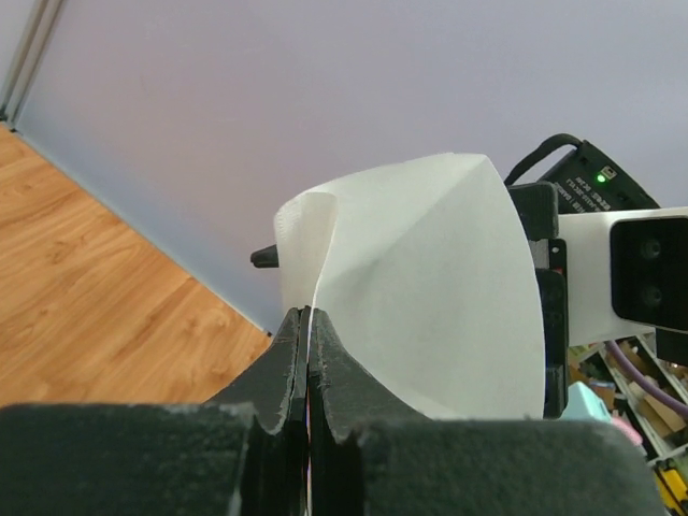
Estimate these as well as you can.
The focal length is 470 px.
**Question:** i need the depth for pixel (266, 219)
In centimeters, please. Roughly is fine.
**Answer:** 86cm

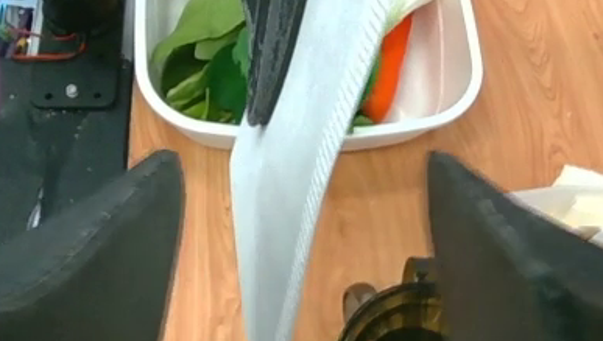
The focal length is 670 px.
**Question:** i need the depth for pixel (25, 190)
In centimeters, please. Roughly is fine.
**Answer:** 53cm

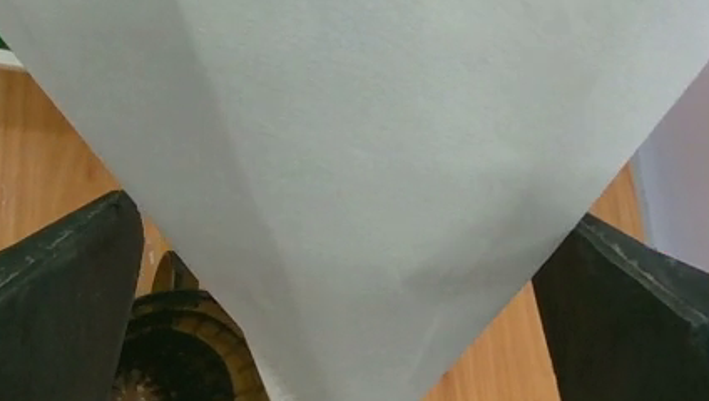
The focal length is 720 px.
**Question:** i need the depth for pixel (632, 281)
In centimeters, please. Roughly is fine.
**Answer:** 10cm

